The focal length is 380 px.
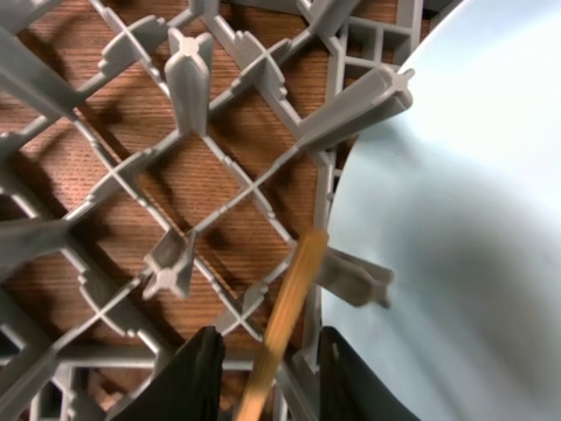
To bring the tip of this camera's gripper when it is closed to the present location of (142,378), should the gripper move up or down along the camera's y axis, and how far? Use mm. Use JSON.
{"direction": "down", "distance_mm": 41}

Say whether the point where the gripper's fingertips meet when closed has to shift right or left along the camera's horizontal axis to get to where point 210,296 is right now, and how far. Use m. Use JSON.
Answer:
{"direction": "left", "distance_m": 0.029}

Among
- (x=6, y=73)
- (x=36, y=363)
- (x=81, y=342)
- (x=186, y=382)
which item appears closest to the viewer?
(x=186, y=382)

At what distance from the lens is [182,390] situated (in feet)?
0.205

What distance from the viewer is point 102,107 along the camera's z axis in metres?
0.165

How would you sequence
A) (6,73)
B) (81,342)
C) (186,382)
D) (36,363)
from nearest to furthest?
(186,382), (6,73), (36,363), (81,342)

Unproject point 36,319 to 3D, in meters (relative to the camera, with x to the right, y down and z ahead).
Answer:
(-0.105, 0.047, 0.160)

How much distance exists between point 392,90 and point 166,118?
0.109 metres

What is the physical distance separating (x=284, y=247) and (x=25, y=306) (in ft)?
0.383

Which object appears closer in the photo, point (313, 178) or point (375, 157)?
point (375, 157)

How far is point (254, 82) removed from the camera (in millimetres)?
171

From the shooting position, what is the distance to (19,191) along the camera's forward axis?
150 mm

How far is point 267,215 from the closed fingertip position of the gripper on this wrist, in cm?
8.4

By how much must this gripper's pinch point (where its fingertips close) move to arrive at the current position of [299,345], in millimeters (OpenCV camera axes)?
(12, 29, 81)

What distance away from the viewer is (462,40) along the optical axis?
0.117m

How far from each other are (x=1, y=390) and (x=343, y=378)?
0.112 metres

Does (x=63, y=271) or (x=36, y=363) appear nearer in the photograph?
(x=36, y=363)

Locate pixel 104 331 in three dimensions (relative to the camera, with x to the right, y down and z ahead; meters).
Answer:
(-0.076, 0.052, 0.162)

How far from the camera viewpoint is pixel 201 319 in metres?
0.176

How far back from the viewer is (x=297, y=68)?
180 mm

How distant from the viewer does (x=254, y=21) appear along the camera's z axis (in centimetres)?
17.6

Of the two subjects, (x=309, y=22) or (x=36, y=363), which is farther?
(x=309, y=22)

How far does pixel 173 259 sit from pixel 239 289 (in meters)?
0.091

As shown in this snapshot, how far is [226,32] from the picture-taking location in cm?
16.0

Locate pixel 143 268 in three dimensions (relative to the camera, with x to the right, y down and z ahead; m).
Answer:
(-0.062, 0.026, 0.170)

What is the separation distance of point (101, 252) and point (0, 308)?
0.139 feet
